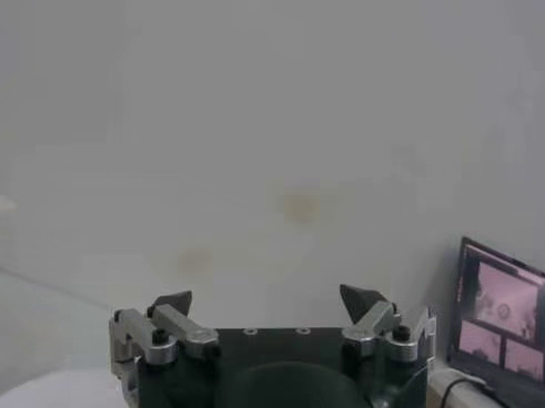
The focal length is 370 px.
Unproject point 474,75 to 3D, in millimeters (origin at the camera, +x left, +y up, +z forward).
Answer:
(-419, 267, 787)

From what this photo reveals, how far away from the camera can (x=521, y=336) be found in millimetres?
769

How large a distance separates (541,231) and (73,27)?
1066 millimetres

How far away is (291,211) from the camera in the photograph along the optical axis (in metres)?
0.73

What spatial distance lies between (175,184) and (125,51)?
0.842ft

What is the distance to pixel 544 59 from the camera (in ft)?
2.69

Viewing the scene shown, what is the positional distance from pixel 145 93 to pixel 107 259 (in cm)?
31.4

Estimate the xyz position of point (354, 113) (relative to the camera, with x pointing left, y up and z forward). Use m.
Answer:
(-0.161, 0.179, 0.737)

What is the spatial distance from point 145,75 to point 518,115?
2.564ft

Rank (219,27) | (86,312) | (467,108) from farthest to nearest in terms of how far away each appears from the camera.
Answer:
(467,108), (219,27), (86,312)

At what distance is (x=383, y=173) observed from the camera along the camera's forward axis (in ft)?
2.51

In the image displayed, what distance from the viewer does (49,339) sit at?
0.49m

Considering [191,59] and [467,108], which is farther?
[467,108]

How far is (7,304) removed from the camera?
20.62 inches

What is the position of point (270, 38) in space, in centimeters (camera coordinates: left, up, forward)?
(0.6, 31.0, 68.7)

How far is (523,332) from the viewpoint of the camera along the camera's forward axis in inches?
30.46

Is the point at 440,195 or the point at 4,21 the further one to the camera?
the point at 440,195

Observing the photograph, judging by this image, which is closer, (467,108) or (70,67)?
(70,67)

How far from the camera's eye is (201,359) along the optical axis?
0.15 m

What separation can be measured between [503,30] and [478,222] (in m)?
0.40

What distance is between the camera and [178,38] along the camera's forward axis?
0.66m

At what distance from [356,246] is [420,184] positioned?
188mm

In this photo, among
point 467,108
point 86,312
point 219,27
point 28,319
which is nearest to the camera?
point 28,319
